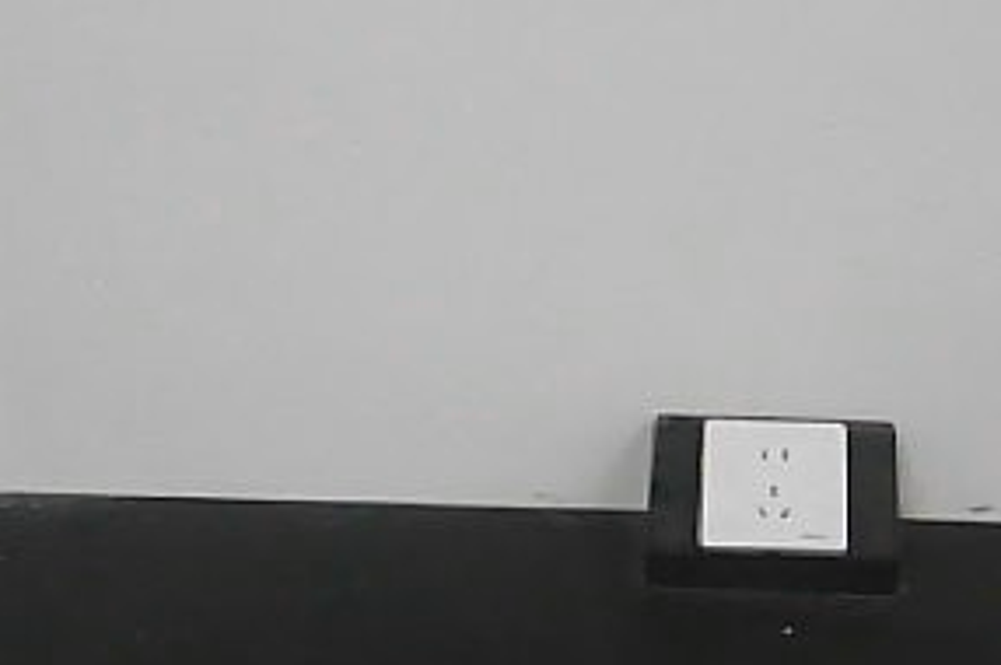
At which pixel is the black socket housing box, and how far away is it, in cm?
(876, 554), 99.0 cm
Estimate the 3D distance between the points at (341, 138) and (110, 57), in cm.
13.8
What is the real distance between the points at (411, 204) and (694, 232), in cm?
16.6
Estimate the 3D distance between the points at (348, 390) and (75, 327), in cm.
17.1
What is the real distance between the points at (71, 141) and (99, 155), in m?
0.017
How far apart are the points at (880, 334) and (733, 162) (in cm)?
13.7
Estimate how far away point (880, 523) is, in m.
0.998
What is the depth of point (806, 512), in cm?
99.2
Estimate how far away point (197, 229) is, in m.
1.015
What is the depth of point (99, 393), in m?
1.072
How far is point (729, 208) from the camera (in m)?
1.000
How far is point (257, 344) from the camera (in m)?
1.049
